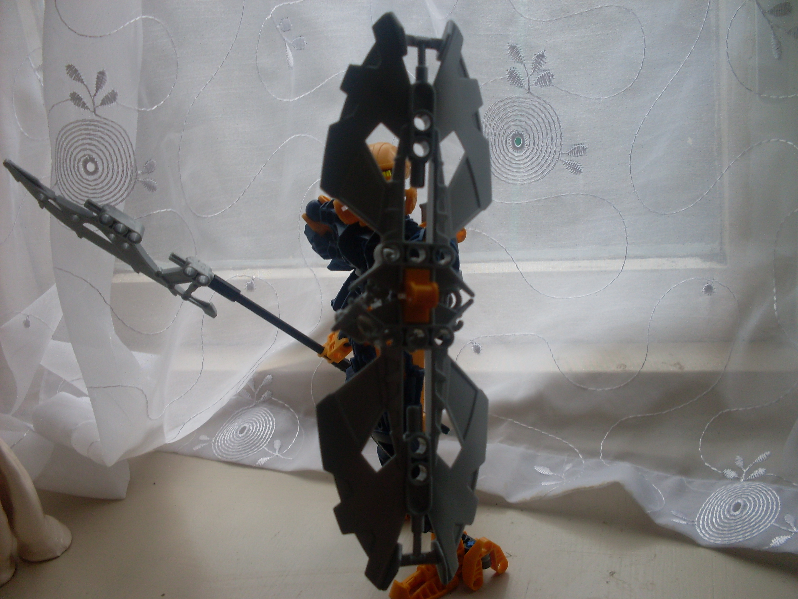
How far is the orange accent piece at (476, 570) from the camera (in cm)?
46.8
